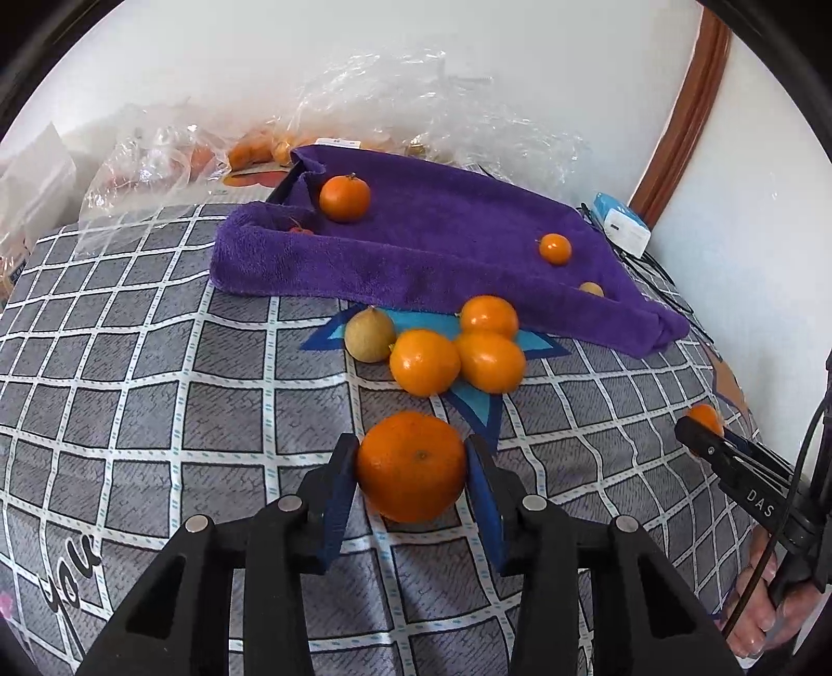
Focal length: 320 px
Assuming the large orange at pixel [411, 468] and the pale round fruit at pixel [369, 334] were identical in real size, which would cover fewer pixels, the large orange at pixel [411, 468] or the pale round fruit at pixel [369, 334]?
[A] the large orange [B] the pale round fruit

[B]

If you pan a magnifier upward starting at the photo's bottom edge, which of the pale round fruit at pixel [369, 334] or the large orange at pixel [411, 468] does it pass over first?
[A] the pale round fruit [B] the large orange

[B]

Moving straight from the camera at a steady speed, which of the pale round fruit at pixel [369, 334] or the large orange at pixel [411, 468] would be reached later?
[A] the large orange [B] the pale round fruit

[B]

If the photo were flipped upside down, which of the large orange at pixel [411, 468] or the pale round fruit at pixel [369, 334] would end up nearer the bottom edge?
[A] the large orange [B] the pale round fruit

[B]

